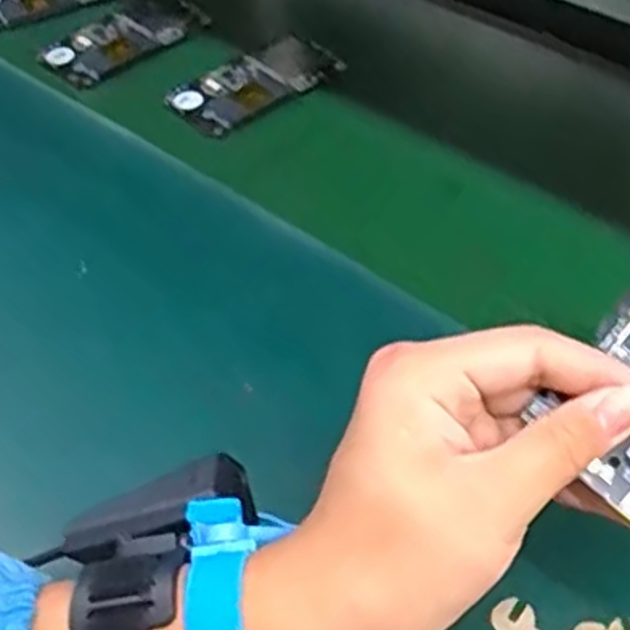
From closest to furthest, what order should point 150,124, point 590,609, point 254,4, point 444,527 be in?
point 444,527, point 590,609, point 150,124, point 254,4

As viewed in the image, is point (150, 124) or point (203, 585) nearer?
point (203, 585)

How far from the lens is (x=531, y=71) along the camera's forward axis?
747mm

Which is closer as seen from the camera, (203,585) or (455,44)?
(203,585)

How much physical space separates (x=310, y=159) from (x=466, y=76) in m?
0.21

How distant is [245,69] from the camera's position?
2.181 feet

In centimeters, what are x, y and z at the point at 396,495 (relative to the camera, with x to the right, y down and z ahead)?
(2.6, 5.7, 27.9)

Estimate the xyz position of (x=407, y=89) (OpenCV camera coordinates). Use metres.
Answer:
(0.082, -0.197, 0.804)

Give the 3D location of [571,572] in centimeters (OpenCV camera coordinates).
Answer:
(11.1, 11.1, 37.5)

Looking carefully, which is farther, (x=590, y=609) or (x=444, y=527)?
(x=590, y=609)

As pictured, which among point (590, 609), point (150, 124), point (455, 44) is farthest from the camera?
point (455, 44)

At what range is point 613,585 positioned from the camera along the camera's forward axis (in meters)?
0.37

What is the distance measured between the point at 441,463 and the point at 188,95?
0.44 m

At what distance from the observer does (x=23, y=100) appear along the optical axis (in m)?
0.53

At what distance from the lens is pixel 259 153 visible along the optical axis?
2.091 feet

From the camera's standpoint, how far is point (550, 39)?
0.73 meters

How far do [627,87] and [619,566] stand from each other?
458 millimetres

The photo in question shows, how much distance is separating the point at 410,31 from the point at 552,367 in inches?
21.67

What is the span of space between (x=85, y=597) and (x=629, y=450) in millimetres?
190

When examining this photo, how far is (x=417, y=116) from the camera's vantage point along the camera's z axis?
807 millimetres

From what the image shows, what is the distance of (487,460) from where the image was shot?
0.28 m

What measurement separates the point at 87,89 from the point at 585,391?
19.34 inches

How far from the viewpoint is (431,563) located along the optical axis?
27.2 centimetres
